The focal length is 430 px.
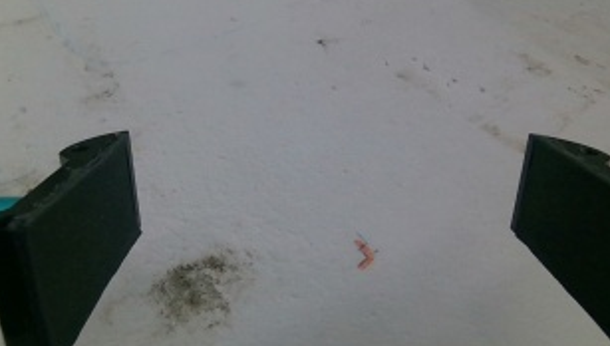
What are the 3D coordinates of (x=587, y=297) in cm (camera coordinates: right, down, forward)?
(5.2, 2.3, 8.3)

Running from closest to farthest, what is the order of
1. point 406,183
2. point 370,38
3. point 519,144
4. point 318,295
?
point 318,295
point 406,183
point 519,144
point 370,38

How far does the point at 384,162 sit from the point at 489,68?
102 mm

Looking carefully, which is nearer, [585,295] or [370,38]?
[585,295]

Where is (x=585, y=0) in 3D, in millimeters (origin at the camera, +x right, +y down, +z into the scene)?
(199, -122, 306)

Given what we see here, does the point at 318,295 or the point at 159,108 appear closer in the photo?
the point at 318,295

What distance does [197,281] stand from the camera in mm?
135

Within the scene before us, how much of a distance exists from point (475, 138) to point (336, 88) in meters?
0.068

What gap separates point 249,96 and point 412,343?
0.128 metres

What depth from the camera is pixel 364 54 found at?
23.8cm

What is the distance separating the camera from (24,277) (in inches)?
2.38

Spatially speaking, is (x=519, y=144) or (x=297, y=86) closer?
(x=519, y=144)

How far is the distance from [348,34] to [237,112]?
0.097 meters

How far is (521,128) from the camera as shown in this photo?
0.654ft

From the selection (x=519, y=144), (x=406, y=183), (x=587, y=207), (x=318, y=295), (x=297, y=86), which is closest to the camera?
(x=587, y=207)

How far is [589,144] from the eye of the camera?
0.639ft

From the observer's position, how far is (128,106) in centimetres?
19.4

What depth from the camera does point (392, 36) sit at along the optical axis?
0.254 metres

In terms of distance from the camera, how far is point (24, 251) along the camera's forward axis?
0.194 feet

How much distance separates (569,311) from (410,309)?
1.94 inches

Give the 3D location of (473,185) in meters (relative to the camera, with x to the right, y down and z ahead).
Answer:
(0.066, 0.005, 0.172)

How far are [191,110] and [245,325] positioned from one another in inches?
4.14

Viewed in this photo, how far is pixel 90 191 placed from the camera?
3.02 inches
